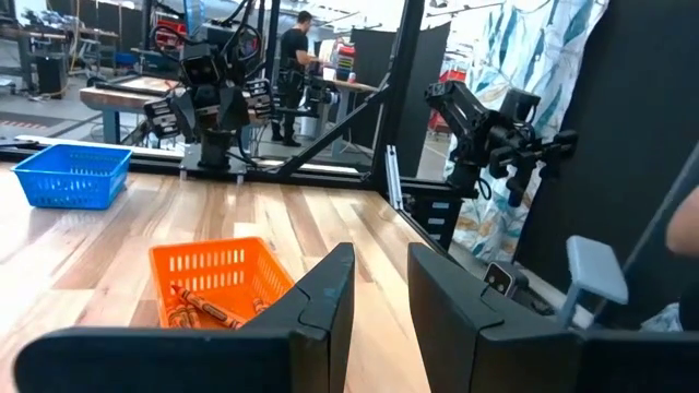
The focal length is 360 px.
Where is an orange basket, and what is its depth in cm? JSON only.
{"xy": [229, 269], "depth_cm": 38.6}
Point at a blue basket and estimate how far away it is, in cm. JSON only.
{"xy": [71, 176], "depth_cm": 47.3}
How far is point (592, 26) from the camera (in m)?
1.846
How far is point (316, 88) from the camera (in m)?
3.213
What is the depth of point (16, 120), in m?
3.389
